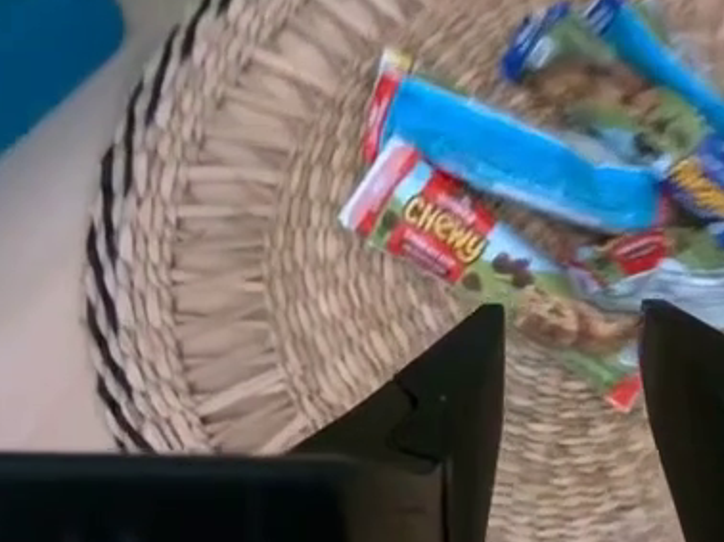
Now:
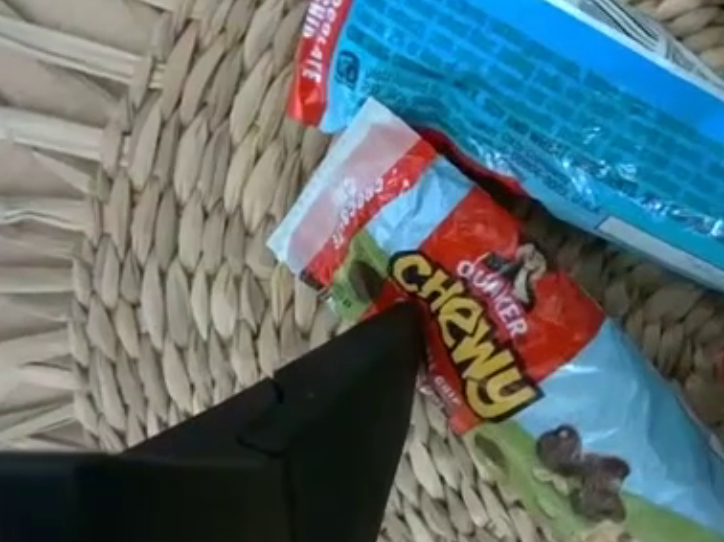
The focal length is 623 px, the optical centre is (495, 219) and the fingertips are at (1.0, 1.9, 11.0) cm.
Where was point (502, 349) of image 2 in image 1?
[468, 229]
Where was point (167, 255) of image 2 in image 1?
[306, 224]
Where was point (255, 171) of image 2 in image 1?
[343, 184]
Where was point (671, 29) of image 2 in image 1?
[516, 110]
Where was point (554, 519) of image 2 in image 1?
[507, 294]
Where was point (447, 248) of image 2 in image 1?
[431, 192]
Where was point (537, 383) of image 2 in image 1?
[486, 238]
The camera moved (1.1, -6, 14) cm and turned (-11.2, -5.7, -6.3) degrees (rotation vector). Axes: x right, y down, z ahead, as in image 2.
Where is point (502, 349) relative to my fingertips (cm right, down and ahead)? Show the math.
Match in image 1: (468, 229)
Lens distortion: small
Corrected for the turn = (468, 229) rotated by (11.2, 5.7, 6.3) degrees = (536, 106)
Shift in y = 106 - 349 = -243 px
Pixels from centre = 106 - 219 = -113 px
Depth = (focal length × move down - pixels from centre × move ahead) / shift = (623 × (-6) - (-113) × 14) / (-243) = (-3738 - (-1582)) / (-243) = -2156 / (-243) = 8.9 cm
Right of the camera = (x - centre x) × depth / focal length = (502 - 495) × 8.9 / 623 = 0.1 cm
Down from the camera = (y - centre y) × depth / focal length = (349 - 219) × 8.9 / 623 = 1.9 cm
Offset = (right, down, depth) - fingertips = (0.1, 1.9, 8.9) - (1.0, 1.9, 11.0) = (-0.9, 0.0, -2.1) cm
Would closing now pinch that exact spot? yes
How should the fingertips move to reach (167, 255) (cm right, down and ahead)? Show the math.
Match in image 1: (306, 224)
Lens distortion: small
Corrected for the turn = (306, 224) rotated by (11.2, 5.7, 6.3) degrees = (376, 85)
Shift in x = 376 - 167 = 209 px
Pixels from centre = 376 - 495 = -119 px
Depth = (focal length × move right - pixels from centre × move ahead) / shift = (623 × 1.1 - (-119) × 14) / 209 = (685.3 - (-1666)) / 209 = 2351.3 / 209 = 11.3 cm
Right of the camera = (x - centre x) × depth / focal length = (167 - 495) × 11.3 / 623 = -5.9 cm
Down from the camera = (y - centre y) × depth / focal length = (255 - 219) × 11.3 / 623 = 0.7 cm
Offset = (right, down, depth) - fingertips = (-5.9, 0.7, 11.3) - (1.0, 1.9, 11.0) = (-6.9, -1.2, 0.3) cm
Would closing now pinch that exact spot? no
